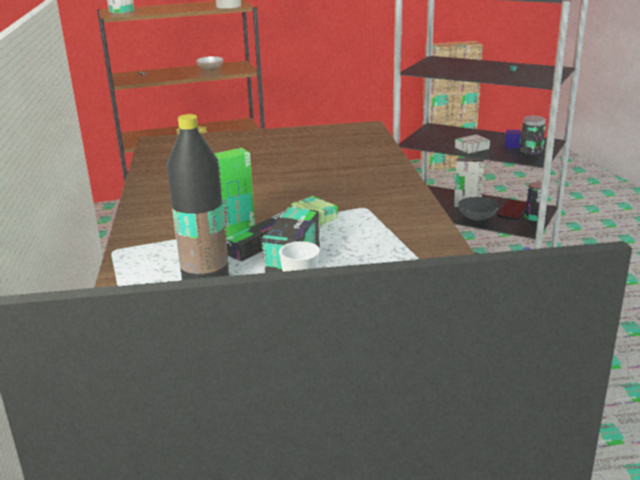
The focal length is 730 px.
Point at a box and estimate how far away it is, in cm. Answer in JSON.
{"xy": [288, 233], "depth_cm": 133.5}
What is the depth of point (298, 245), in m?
1.279
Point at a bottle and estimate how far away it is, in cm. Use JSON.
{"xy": [197, 204], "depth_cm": 123.5}
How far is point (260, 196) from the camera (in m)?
1.706
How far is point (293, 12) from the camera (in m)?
3.912
